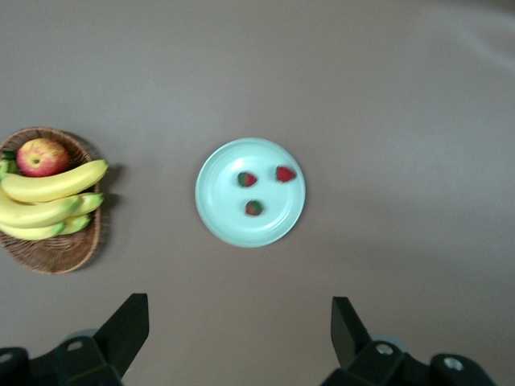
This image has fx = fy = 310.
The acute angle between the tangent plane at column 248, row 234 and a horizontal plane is 27°.
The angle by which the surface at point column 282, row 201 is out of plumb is 84°.
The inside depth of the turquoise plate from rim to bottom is 20 mm.
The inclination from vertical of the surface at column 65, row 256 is 60°.
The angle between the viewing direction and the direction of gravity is 7°.
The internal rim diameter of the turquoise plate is 190 mm.
